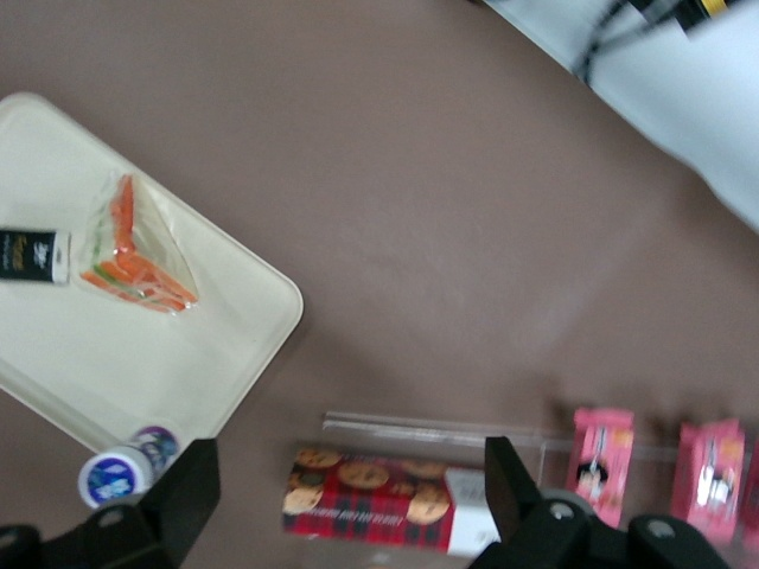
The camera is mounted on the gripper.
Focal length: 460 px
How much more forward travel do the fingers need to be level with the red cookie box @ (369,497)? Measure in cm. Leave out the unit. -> 21.4
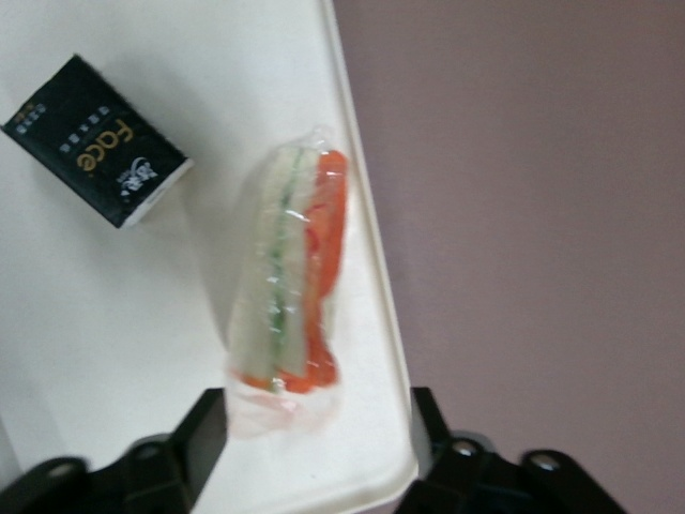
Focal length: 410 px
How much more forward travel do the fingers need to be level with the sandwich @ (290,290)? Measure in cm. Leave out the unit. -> 5.0
